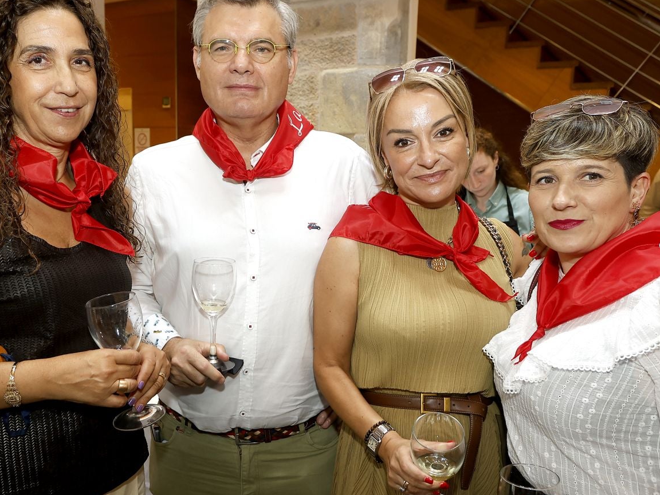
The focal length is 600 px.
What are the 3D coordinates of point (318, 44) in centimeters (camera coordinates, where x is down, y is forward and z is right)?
(-114, 340, -7)

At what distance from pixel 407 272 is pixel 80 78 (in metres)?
0.97

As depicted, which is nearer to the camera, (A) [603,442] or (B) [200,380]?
(A) [603,442]

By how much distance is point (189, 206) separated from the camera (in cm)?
180

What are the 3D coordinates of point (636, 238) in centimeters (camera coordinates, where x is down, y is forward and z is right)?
(-2, 129, 63)

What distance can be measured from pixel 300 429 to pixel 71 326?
2.61 feet

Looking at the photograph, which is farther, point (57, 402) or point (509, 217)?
point (509, 217)

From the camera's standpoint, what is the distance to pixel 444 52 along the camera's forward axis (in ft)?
24.2

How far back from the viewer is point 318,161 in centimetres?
191

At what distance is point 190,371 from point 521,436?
0.83 m

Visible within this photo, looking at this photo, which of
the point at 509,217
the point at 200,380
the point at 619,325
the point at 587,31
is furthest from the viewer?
the point at 587,31

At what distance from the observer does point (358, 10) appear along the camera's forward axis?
3271mm

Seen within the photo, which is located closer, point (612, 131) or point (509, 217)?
point (612, 131)

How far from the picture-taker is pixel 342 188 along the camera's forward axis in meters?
1.91

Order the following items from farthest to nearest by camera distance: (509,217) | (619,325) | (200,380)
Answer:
(509,217), (200,380), (619,325)

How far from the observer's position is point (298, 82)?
3.48 metres

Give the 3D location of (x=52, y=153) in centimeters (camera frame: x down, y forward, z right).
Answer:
(-22, 139, -66)

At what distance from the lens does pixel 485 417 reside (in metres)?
1.71

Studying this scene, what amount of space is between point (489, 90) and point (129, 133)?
5228 mm

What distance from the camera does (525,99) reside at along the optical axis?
6867 mm

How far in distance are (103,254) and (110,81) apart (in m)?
0.48

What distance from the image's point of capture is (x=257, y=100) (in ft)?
5.85

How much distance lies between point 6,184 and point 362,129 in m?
2.31
